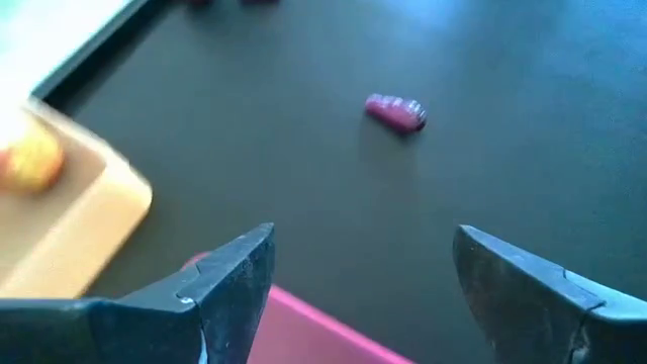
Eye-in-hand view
Prompt: Between the spot at pixel column 164, row 35 and the spot at pixel column 427, row 142, what's closest to the camera? Reply in plain English.
Response: Out of the spot at pixel column 164, row 35 and the spot at pixel column 427, row 142, closest to the camera is the spot at pixel column 427, row 142.

Prompt: depth check: the spot at pixel column 180, row 97 vs the spot at pixel column 421, row 114, which is farther
Reply in plain English.
Response: Ranking the spot at pixel column 180, row 97 and the spot at pixel column 421, row 114 by depth, the farther comes out as the spot at pixel column 180, row 97.

Prompt: Are the camera and the spot at pixel column 604, row 219 more than 4 in apart? Return a boolean.
Response: True

